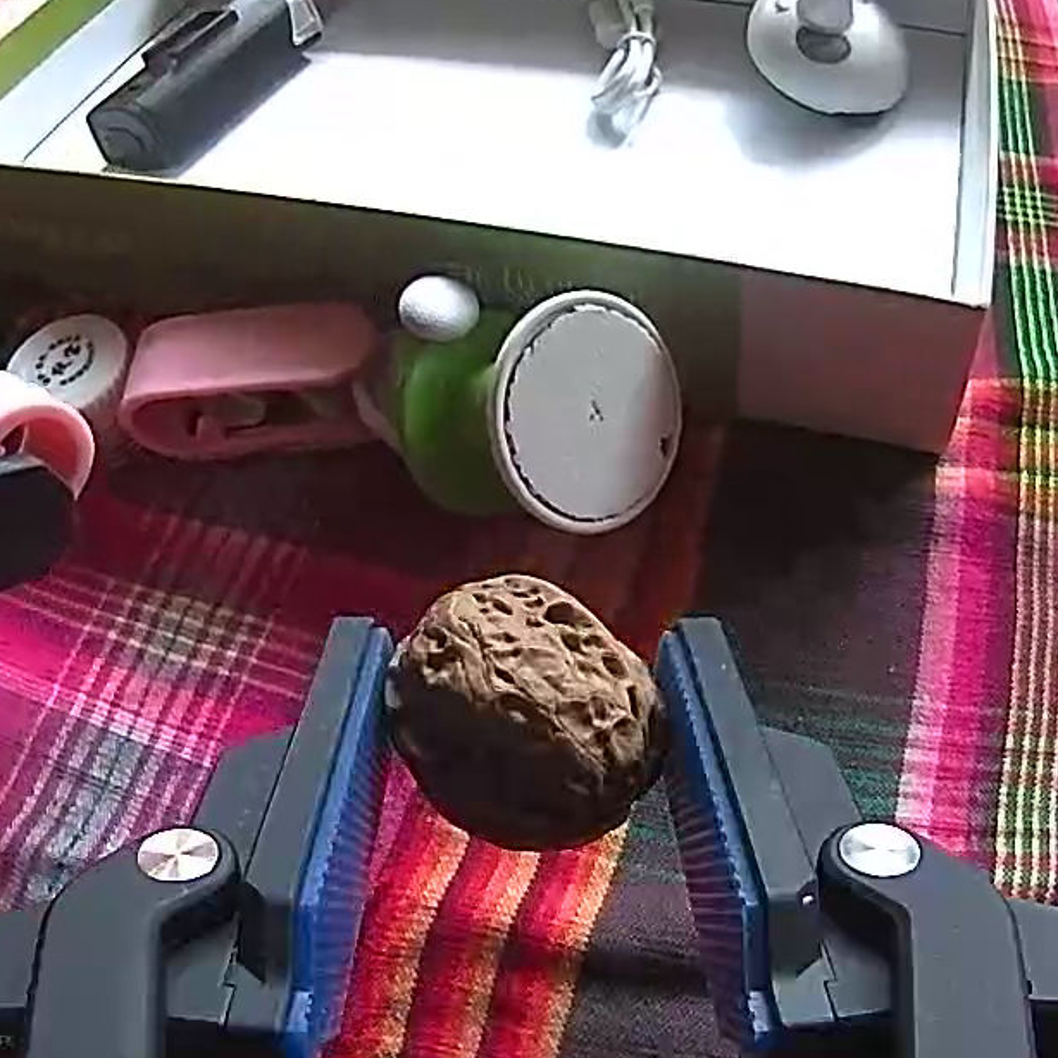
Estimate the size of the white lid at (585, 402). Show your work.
Physical size ≈ 3.5 cm
Opposite edges: (585, 290), (585, 533)
Size in pixels = 533 − 290 = 243 px
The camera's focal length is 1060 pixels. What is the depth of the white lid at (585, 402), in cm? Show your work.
Distance from the camera = focal length × physical size ÷ size in pixels = 1060 × 3.5 ÷ 243 = 15.3 cm
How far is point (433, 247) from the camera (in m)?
0.177
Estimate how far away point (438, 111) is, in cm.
25.7
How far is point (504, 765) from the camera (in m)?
0.102
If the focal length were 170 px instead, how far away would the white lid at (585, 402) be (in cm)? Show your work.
Distance from the camera = focal length × physical size ÷ size in pixels = 170 × 3.5 ÷ 243 = 2.4 cm
